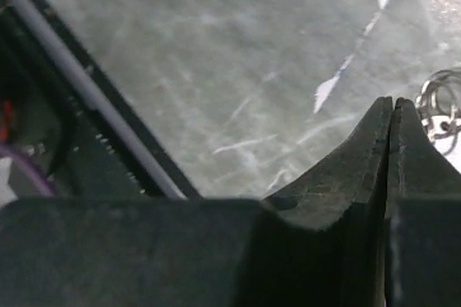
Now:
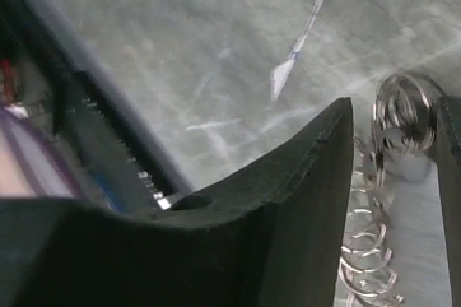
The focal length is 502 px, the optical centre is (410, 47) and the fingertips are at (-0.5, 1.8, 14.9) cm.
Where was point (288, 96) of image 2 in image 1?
[330, 107]
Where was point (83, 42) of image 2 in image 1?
[107, 80]
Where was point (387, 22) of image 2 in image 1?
[427, 39]
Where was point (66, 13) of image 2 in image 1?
[93, 53]
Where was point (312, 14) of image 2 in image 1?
[361, 37]
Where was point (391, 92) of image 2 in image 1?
[433, 88]
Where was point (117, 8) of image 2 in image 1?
[158, 44]
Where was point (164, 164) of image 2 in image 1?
[178, 190]
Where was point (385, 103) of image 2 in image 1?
[427, 98]
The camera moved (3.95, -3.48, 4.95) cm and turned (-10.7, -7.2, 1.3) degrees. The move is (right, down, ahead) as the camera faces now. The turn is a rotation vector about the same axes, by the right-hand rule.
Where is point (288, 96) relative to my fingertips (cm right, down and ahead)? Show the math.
Match in image 1: (330, 107)
Lens distortion: small
Corrected for the turn = (330, 107) rotated by (10.7, 7.2, -1.3) degrees = (394, 14)
Shift in x = 394 − 288 = 106 px
Pixels from centre = 394 − 410 = -16 px
Depth = (focal length × move right − pixels from centre × move ahead) ÷ shift = (502 × 3.95 − (-16) × 4.95) ÷ 106 = (1982.9 − (-79.2)) ÷ 106 = 2062.1 ÷ 106 = 19.5 cm
Right of the camera = (x − centre x) × depth ÷ focal length = (288 − 410) × 19.5 ÷ 502 = -4.7 cm
Down from the camera = (y − centre y) × depth ÷ focal length = (96 − 47) × 19.5 ÷ 502 = 1.9 cm
From the fingertips = (right, down, depth) − fingertips = (-4.7, 1.9, 19.5) − (-0.5, 1.8, 14.9) = (-4.2, 0.1, 4.6) cm
Is that point where the fingertips would close? no
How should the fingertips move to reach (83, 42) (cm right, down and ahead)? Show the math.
Match in image 1: (107, 80)
Lens distortion: small
Corrected for the turn = (107, 80) rotated by (10.7, 7.2, -1.3) degrees = (186, -8)
Shift in x = 186 − 83 = 103 px
Pixels from centre = 186 − 410 = -224 px
Depth = (focal length × move right − pixels from centre × move ahead) ÷ shift = (502 × 3.95 − (-224) × 4.95) ÷ 103 = (1982.9 − (-1108.8)) ÷ 103 = 3091.7 ÷ 103 = 30.0 cm
Right of the camera ≈ -19.8 cm
Down from the camera ≈ -0.3 cm
From the fingertips = (right, down, depth) − fingertips = (-19.8, -0.3, 30.0) − (-0.5, 1.8, 14.9) = (-19.3, -2.1, 15.1) cm
Is that point where the fingertips would close? no
